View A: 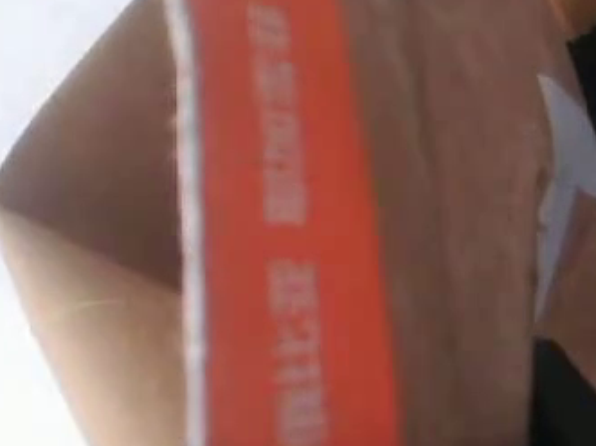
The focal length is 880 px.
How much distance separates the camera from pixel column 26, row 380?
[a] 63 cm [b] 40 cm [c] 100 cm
[b]
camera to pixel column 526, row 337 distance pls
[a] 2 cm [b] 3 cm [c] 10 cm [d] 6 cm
[c]
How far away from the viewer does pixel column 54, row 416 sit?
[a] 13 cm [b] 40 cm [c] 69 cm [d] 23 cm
[b]
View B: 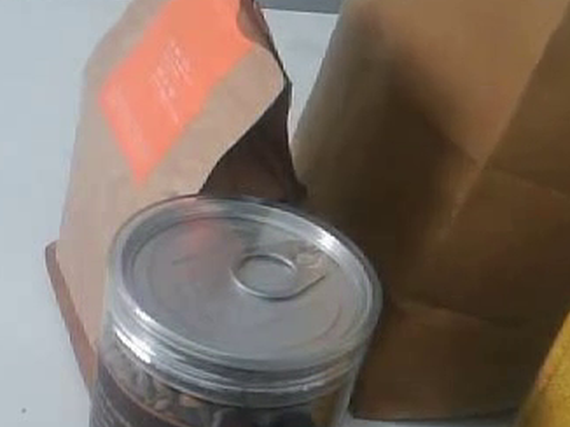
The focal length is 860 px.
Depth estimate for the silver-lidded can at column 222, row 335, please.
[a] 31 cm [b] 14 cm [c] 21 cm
[c]
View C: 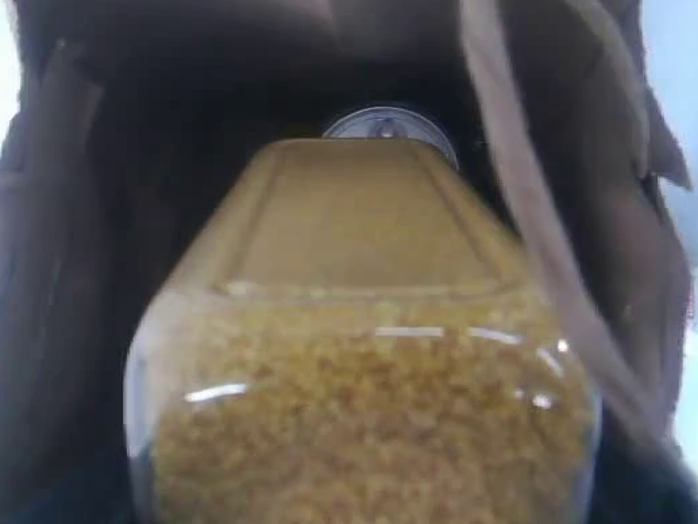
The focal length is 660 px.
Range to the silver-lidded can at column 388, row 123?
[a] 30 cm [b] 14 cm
[a]
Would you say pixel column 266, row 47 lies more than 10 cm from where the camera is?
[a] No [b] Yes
[b]
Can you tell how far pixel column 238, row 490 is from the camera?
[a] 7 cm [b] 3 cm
[a]
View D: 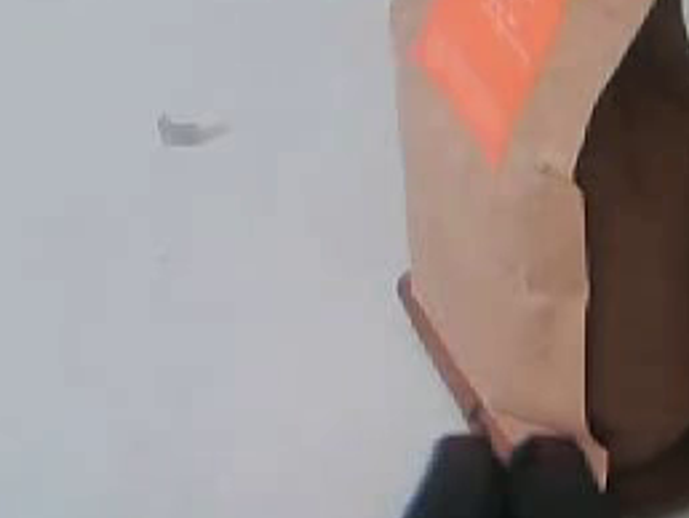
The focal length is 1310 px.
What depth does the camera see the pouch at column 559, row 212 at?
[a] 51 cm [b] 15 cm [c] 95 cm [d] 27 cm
[d]
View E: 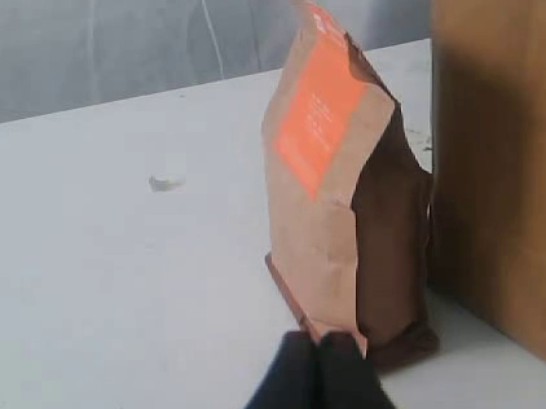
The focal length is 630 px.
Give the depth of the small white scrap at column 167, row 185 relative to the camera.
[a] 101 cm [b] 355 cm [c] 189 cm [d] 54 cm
[d]
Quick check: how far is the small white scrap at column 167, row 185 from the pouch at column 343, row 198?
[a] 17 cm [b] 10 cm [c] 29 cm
[c]
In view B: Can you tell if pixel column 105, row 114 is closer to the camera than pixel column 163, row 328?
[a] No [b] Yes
[a]
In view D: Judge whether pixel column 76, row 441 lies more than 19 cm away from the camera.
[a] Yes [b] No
[a]
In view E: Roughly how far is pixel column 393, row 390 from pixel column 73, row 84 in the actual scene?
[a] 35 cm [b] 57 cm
[b]
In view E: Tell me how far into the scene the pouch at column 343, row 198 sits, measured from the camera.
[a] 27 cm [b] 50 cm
[a]
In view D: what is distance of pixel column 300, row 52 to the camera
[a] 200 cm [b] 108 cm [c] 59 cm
[c]
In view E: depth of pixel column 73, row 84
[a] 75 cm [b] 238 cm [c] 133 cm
[a]
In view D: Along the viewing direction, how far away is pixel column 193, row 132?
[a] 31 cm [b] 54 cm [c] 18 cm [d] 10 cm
[b]
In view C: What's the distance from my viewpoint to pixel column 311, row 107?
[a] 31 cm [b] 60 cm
[a]
